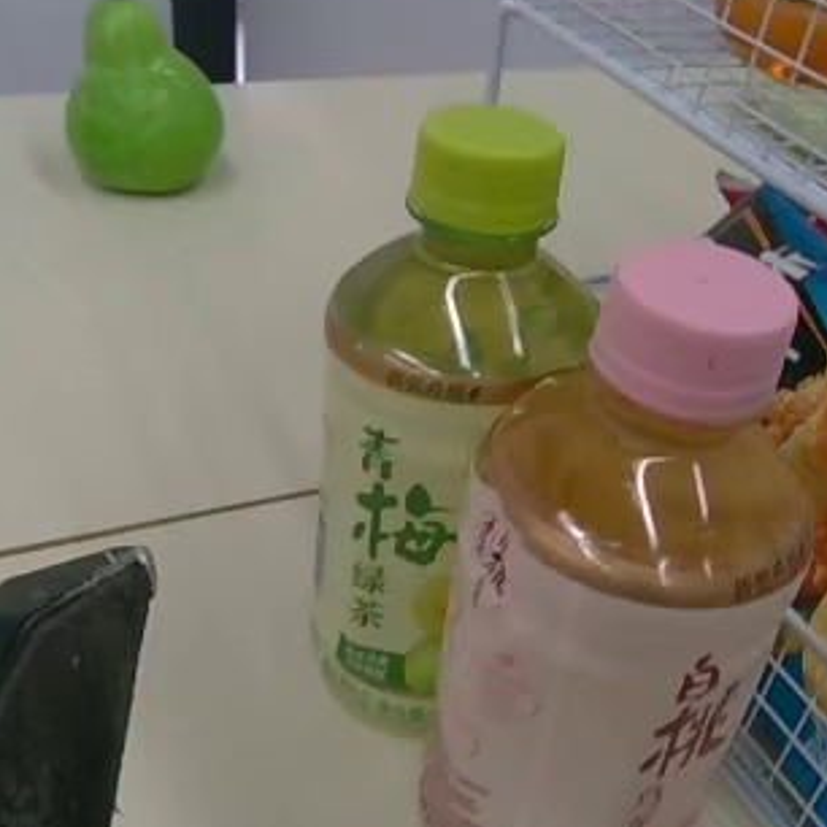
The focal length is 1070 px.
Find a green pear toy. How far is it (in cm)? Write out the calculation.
Position in the image: (144, 101)
Endpoints: (144, 1), (144, 195)
Apparent size = 195 − 1 = 194 px
Physical size ≈ 9.0 cm
Distance = focal length × physical size ÷ apparent size = 1070 × 9.0 ÷ 194 = 49.6 cm
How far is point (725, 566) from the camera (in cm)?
17.3
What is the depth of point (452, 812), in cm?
23.1
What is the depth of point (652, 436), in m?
0.173
